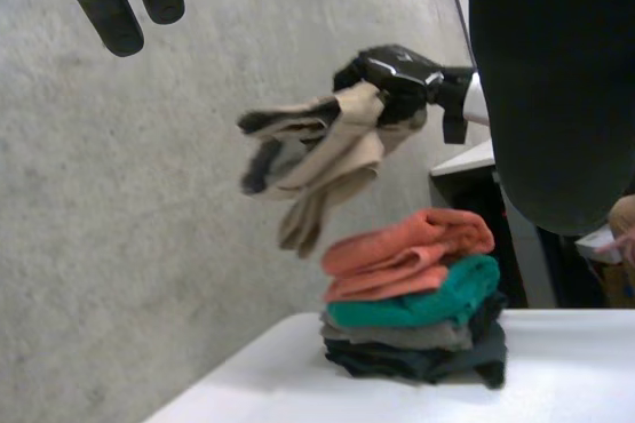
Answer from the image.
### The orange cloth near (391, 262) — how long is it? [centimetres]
24.3 centimetres

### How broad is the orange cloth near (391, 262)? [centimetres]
8.8 centimetres

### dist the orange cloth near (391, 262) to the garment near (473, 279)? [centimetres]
10.7 centimetres

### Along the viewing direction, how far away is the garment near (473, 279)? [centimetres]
58.2 centimetres

